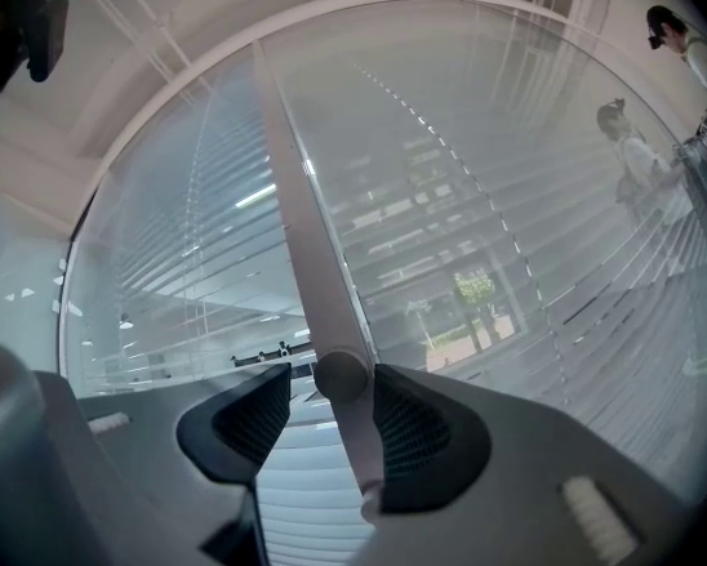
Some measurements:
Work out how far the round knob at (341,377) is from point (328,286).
Roughly 5.2 cm
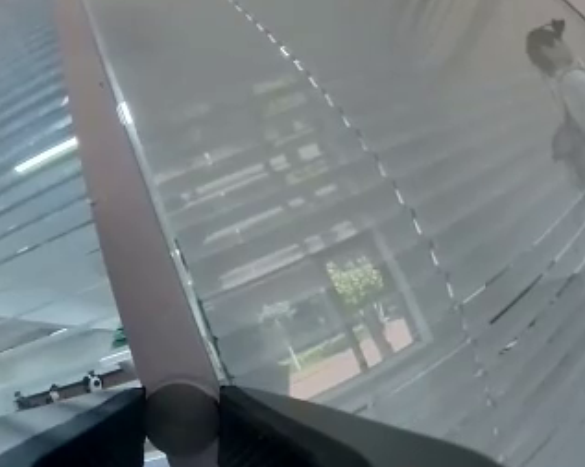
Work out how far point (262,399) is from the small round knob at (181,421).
Roughly 3.8 cm
